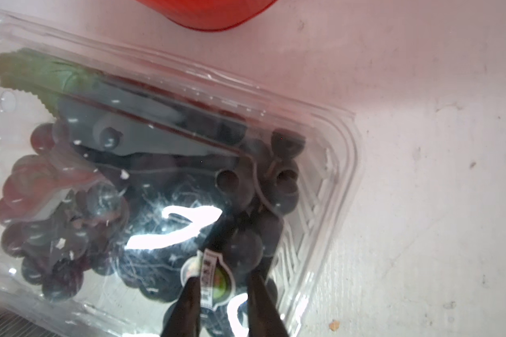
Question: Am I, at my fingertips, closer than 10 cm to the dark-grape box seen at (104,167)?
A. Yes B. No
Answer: A.

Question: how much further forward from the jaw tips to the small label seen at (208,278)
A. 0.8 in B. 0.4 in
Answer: B.

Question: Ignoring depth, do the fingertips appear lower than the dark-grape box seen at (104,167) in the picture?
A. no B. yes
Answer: B.

